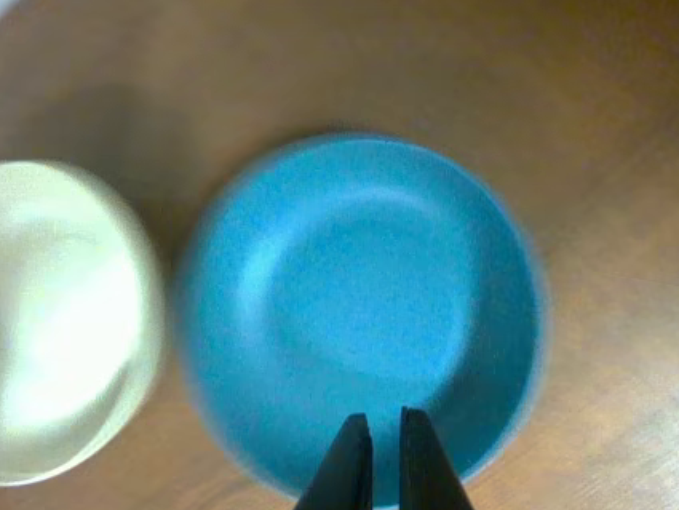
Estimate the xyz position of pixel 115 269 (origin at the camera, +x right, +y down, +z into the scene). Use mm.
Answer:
(-165, 11, 395)

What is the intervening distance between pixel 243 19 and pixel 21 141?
0.209m

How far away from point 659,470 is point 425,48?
30.0 centimetres

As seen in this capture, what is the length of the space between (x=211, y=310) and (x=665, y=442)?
0.281 m

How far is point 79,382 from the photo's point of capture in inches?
15.54

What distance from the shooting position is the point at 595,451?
0.295m

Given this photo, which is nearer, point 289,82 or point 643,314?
point 643,314

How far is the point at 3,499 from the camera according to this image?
402mm

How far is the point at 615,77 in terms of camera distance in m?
0.313

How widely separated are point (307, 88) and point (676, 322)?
0.282 meters

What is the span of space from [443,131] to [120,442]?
314 millimetres

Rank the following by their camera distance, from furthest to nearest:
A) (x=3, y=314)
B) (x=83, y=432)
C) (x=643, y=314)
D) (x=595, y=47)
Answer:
(x=3, y=314) > (x=83, y=432) > (x=595, y=47) > (x=643, y=314)

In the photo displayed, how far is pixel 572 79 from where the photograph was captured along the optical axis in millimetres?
320

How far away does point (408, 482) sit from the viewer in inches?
2.77

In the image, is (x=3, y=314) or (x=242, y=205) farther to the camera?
(x=3, y=314)

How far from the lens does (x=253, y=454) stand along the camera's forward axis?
31.3 cm

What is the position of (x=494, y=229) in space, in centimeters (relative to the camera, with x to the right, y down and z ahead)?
(9.3, -1.5, 30.5)

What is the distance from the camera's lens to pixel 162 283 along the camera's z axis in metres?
0.385

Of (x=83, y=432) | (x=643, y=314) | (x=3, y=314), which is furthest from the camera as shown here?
(x=3, y=314)

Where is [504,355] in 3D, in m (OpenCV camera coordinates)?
(0.096, 0.058, 0.296)

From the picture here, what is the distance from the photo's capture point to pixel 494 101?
333 millimetres

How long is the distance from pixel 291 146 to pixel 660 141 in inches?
9.41
